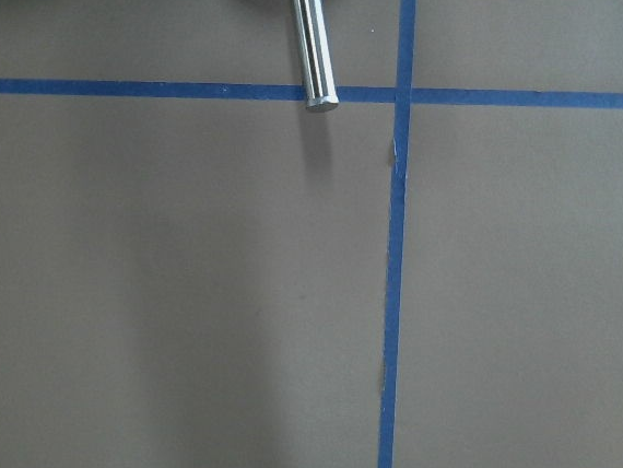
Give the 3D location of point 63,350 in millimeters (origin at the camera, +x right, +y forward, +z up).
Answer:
(-174, 352, -82)

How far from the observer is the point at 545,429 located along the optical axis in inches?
13.91

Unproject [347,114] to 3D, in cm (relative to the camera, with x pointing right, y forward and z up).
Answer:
(2.3, 33.4, 7.9)

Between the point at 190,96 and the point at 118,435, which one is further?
the point at 118,435

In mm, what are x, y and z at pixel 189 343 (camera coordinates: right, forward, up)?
(-85, 350, -77)

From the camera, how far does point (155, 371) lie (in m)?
0.353

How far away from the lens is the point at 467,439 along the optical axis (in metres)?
0.355

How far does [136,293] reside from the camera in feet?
1.140

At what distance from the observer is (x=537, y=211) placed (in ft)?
1.115

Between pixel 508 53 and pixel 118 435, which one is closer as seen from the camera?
pixel 508 53

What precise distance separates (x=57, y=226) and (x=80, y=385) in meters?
0.113

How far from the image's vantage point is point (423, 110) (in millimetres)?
334

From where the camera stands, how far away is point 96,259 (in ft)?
1.134

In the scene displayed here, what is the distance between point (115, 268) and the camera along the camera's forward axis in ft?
1.135

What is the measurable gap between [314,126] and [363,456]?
231 mm

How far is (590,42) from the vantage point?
32.9 centimetres

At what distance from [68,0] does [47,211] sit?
14.1cm

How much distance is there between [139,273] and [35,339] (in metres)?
0.089

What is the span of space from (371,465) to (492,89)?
0.269 meters

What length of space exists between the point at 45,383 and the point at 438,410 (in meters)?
0.277

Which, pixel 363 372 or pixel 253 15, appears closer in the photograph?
pixel 253 15
